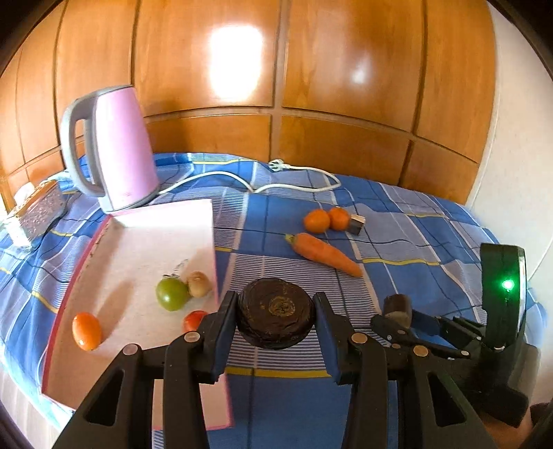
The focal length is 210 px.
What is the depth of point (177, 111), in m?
0.414
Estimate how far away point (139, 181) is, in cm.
32.2
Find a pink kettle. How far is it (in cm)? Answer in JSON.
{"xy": [118, 147], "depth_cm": 26.1}
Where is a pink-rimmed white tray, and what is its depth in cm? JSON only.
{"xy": [141, 245], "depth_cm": 26.0}
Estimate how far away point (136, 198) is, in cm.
32.8
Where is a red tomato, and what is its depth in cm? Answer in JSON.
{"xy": [190, 323], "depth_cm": 15.8}
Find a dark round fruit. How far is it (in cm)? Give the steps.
Position in the image: (275, 312)
Endpoints: (236, 313), (315, 313)
Size in pixels = 315 - 236 = 79 px
Real size ≈ 4.0 cm
Depth = focal length × real size / size in pixels = 210 × 4.0 / 79 = 10.6 cm
